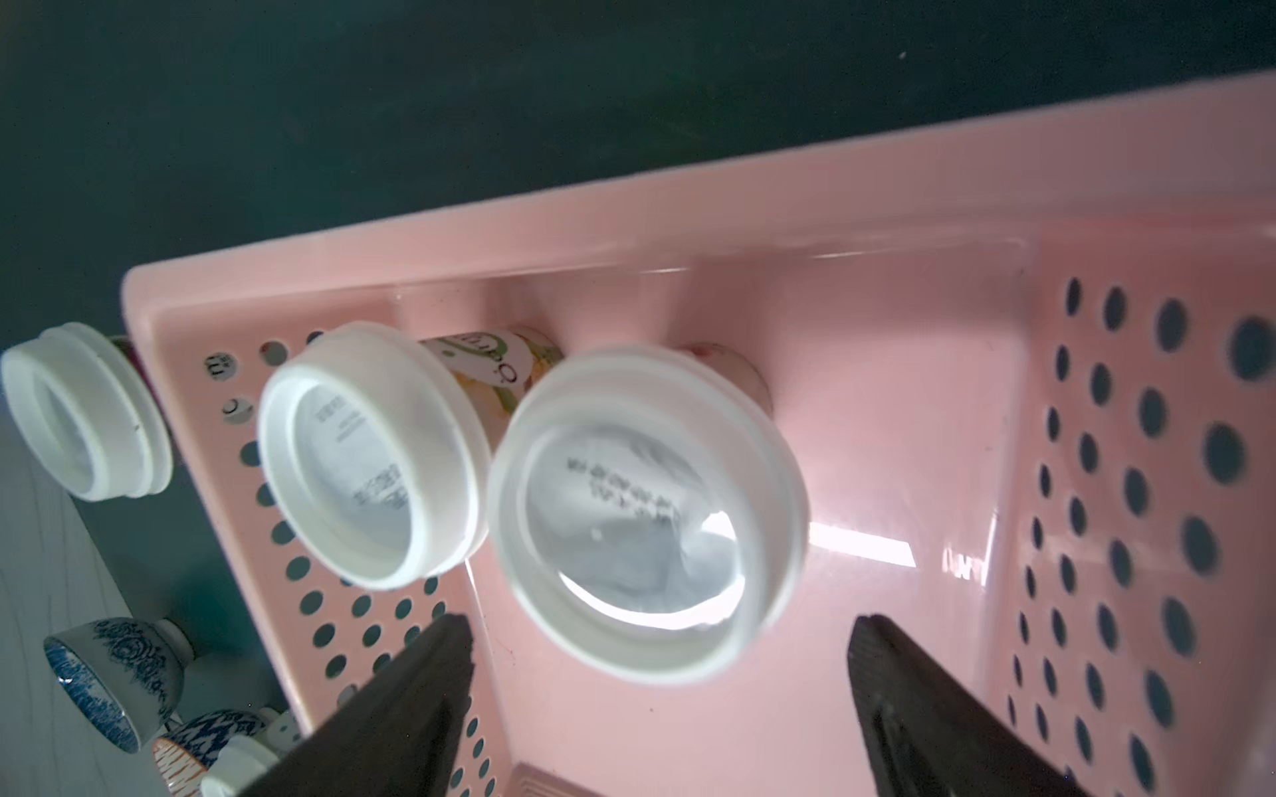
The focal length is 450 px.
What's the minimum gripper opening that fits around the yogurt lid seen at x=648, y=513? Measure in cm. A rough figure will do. For the yogurt lid seen at x=648, y=513, the width is 6 cm.
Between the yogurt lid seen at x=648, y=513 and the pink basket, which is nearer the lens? Checking the pink basket against the yogurt lid seen at x=648, y=513, the one with less depth is the yogurt lid.
